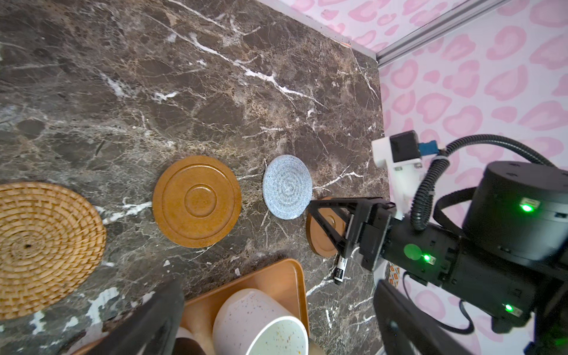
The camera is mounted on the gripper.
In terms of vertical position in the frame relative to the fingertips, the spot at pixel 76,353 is further down.
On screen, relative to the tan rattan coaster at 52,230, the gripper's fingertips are lower.
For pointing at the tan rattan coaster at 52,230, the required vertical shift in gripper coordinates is down.
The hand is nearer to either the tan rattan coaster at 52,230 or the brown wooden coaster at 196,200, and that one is the brown wooden coaster.
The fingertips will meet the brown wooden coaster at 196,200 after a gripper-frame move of 103 mm to the left, 51 mm down and 151 mm forward.
